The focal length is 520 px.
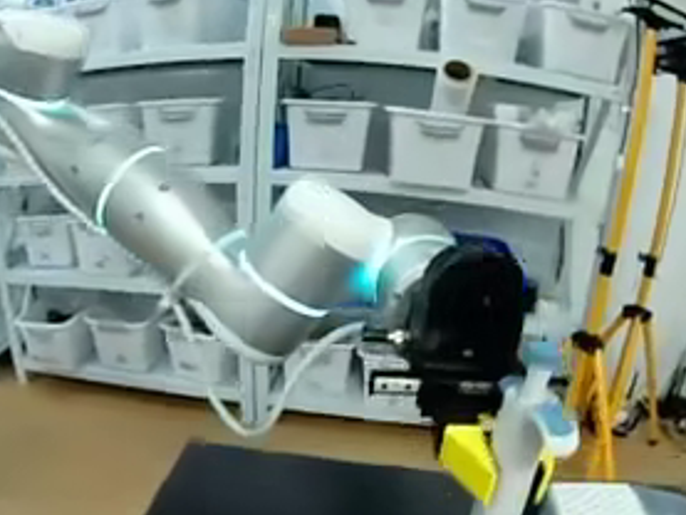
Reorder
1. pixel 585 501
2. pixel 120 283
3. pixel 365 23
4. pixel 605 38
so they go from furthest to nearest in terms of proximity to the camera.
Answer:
pixel 120 283
pixel 365 23
pixel 605 38
pixel 585 501

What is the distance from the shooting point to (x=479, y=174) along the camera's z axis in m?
1.706

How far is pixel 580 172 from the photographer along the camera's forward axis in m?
1.890

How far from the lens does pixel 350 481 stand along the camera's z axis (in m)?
0.572

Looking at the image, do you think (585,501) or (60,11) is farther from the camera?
(60,11)

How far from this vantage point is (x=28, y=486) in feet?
4.776

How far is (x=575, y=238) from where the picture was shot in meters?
2.055

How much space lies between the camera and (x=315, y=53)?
1561mm

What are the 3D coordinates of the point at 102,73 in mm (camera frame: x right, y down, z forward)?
(-1091, -893, 2129)

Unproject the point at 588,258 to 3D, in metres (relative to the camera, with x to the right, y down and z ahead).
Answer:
(1.043, -0.029, 2.076)

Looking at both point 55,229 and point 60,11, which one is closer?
point 60,11

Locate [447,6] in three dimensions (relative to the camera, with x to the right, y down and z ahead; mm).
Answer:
(311, -819, 1516)

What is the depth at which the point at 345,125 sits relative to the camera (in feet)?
5.377

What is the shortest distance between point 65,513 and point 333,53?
167.8 centimetres

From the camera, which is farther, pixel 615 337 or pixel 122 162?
pixel 615 337

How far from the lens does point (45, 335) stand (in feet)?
6.292

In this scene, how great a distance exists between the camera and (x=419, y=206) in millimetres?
2177

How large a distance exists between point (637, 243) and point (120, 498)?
7.422ft

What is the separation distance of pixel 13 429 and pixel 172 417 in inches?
27.54

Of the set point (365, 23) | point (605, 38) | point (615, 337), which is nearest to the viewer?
point (605, 38)

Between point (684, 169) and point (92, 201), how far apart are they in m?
2.310

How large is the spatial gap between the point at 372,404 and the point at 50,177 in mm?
1621

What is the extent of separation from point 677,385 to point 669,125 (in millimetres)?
1262
